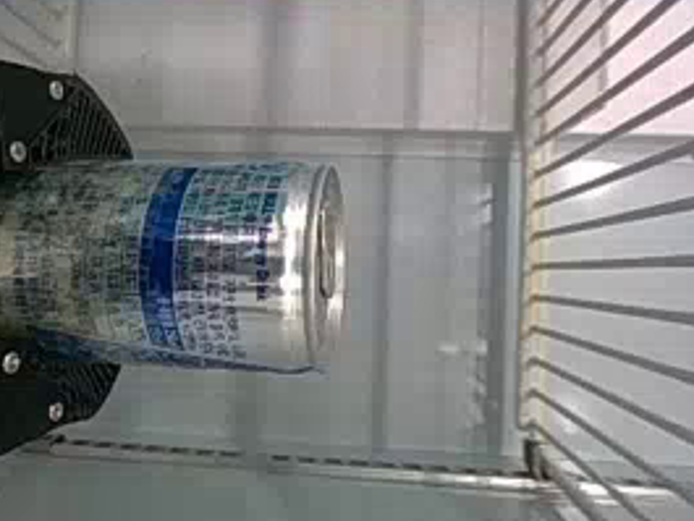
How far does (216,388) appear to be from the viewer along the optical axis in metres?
0.338

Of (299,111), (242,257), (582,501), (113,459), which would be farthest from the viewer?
(299,111)

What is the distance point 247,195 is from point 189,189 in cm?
1.5

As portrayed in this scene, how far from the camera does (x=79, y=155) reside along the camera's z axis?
14.9 centimetres

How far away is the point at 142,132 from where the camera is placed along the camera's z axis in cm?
33.5

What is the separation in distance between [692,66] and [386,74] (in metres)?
0.168

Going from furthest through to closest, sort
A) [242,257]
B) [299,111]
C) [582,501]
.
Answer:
[299,111], [582,501], [242,257]

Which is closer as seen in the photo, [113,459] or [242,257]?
[242,257]

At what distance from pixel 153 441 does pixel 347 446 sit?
4.51 inches

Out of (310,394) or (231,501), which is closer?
(231,501)

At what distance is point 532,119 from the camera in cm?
32.1

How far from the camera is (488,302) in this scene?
34.3 cm

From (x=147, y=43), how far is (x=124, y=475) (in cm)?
24.6

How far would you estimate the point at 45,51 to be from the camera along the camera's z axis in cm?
31.7

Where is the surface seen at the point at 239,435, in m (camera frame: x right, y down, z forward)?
(-0.065, 0.105, 0.337)

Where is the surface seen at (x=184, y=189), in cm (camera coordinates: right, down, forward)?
(-4.0, -1.7, 13.6)

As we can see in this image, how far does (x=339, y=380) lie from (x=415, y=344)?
0.050 m

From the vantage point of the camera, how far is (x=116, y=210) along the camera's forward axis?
132 millimetres

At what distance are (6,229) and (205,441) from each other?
23.5 centimetres

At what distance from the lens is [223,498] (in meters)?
0.262

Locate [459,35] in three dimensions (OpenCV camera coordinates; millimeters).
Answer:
(64, -130, 331)

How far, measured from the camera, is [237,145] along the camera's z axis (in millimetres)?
337

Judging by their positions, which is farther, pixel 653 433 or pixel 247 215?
pixel 653 433
